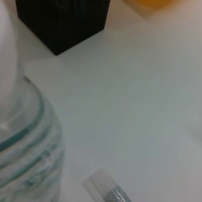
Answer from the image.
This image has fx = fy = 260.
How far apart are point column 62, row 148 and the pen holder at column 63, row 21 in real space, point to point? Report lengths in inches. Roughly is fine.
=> about 5 inches
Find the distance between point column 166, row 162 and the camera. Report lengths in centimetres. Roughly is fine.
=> about 23 centimetres
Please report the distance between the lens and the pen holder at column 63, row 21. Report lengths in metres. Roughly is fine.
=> about 0.24 metres
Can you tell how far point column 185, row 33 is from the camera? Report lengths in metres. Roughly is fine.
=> about 0.32 metres
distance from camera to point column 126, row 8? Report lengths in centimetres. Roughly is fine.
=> about 33 centimetres
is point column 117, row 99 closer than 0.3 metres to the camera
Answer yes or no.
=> yes
